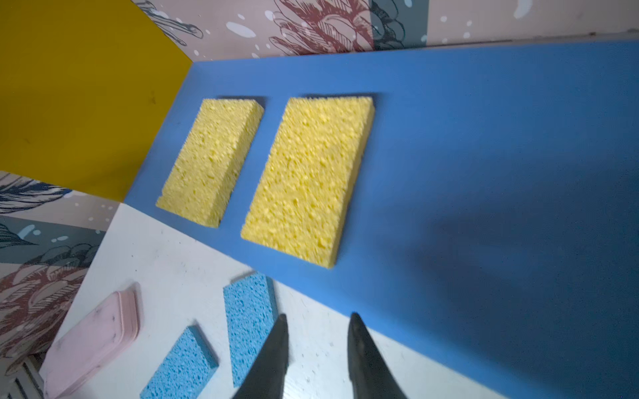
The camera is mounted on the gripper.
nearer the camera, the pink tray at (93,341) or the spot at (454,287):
spot at (454,287)
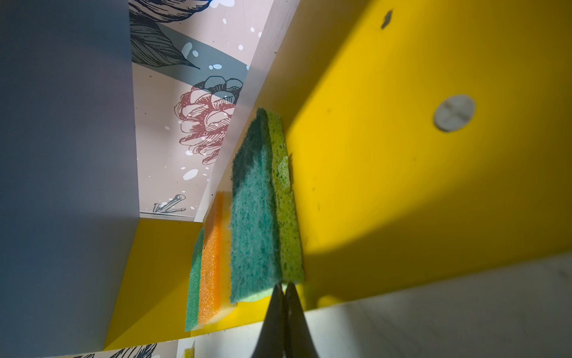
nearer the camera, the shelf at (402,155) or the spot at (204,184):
shelf at (402,155)
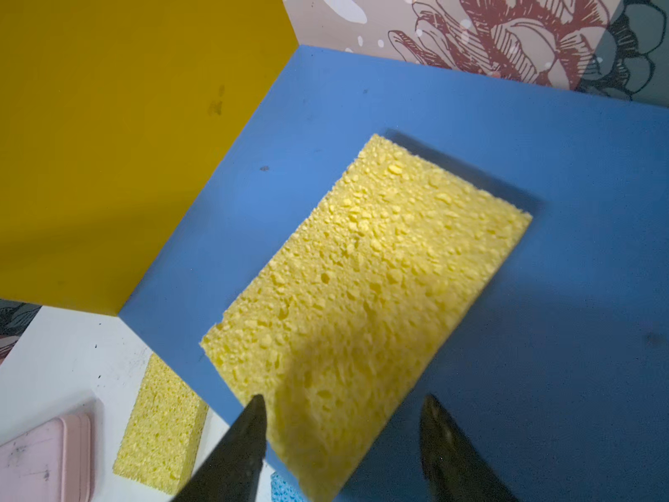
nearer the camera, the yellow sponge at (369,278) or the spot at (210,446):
yellow sponge at (369,278)
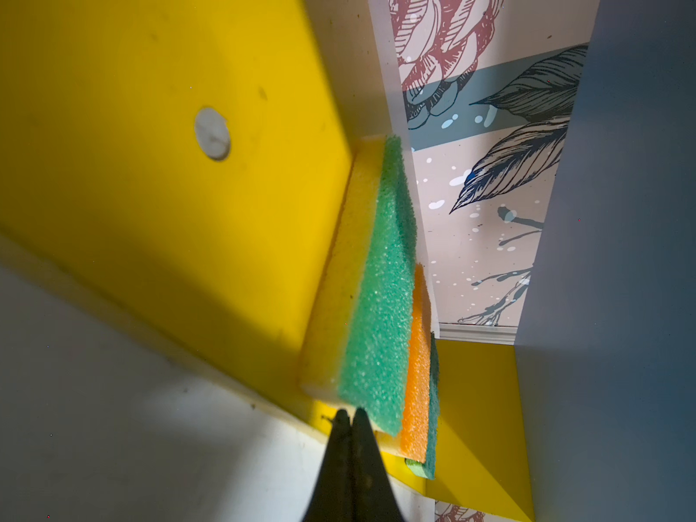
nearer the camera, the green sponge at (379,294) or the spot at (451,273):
green sponge at (379,294)
